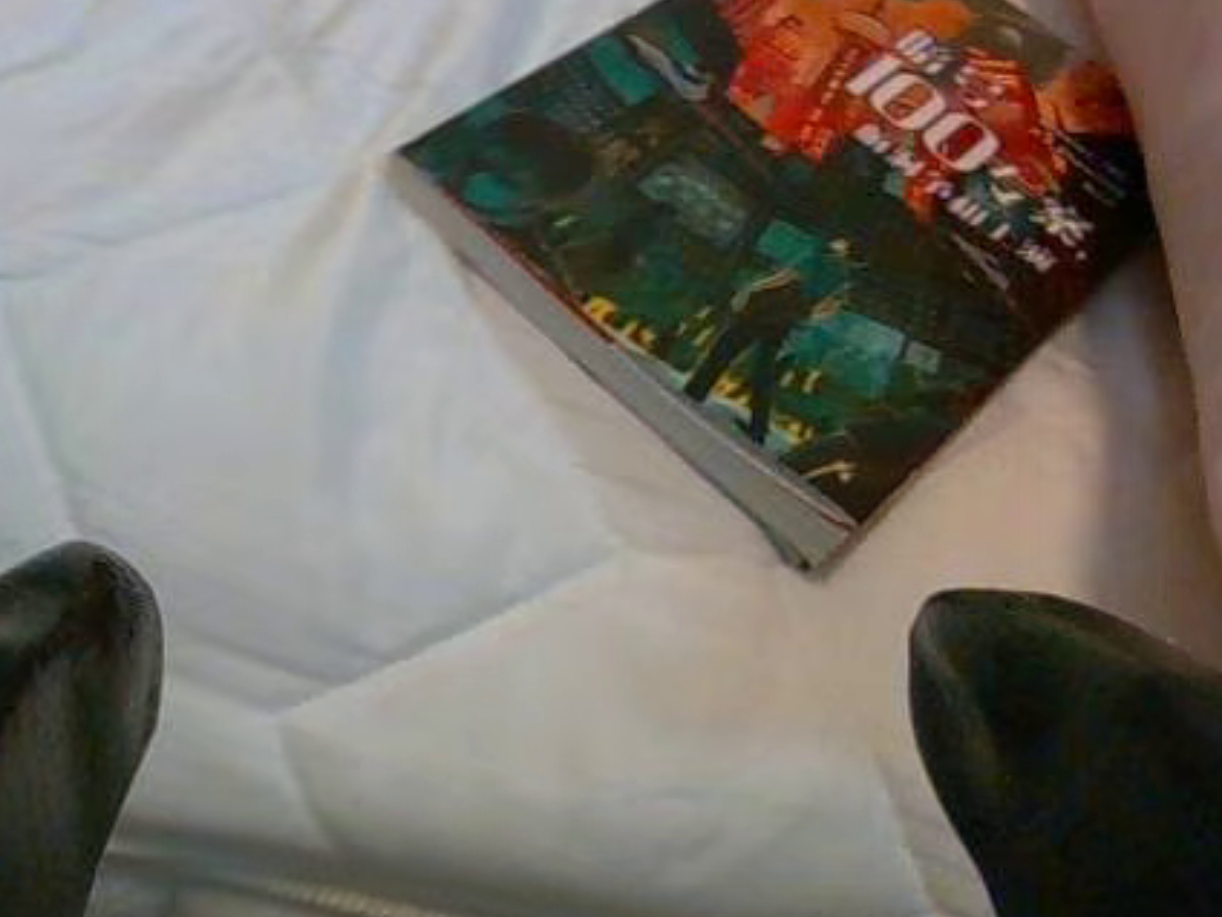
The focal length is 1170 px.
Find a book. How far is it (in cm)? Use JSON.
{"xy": [782, 174], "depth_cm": 29.5}
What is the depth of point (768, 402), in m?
0.261
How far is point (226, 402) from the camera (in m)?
0.256
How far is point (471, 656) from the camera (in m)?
0.252
